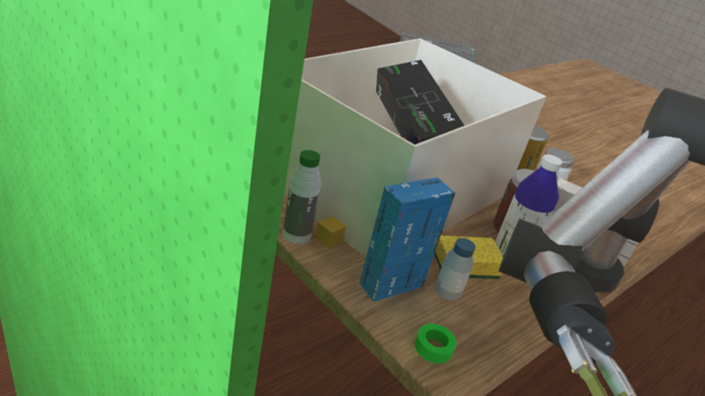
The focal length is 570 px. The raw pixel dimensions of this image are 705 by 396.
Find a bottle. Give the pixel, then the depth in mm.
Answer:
[455,269], 841 mm

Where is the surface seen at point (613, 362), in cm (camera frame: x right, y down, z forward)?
(29.2, 18.5, 64.3)

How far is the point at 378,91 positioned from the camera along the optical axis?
41.17 inches

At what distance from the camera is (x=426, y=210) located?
0.777 metres

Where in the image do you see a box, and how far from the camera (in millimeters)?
[415,102], 966 millimeters

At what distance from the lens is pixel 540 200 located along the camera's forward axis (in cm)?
89.7

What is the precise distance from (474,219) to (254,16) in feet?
2.956

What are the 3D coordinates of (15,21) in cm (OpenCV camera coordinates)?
(-28.7, -15.0, 49.0)

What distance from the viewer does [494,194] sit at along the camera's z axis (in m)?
1.119

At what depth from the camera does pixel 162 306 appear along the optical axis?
0.381 m

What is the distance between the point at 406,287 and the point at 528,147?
48.4 centimetres

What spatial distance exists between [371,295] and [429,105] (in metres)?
0.337

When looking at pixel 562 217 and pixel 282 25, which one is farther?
pixel 562 217

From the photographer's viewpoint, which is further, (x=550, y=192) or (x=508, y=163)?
(x=508, y=163)

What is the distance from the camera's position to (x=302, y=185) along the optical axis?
0.856 metres

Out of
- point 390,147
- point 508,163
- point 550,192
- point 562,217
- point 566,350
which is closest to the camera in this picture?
point 566,350

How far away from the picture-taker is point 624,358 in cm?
204.8

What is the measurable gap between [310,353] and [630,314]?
4.308ft

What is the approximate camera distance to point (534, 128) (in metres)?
1.205
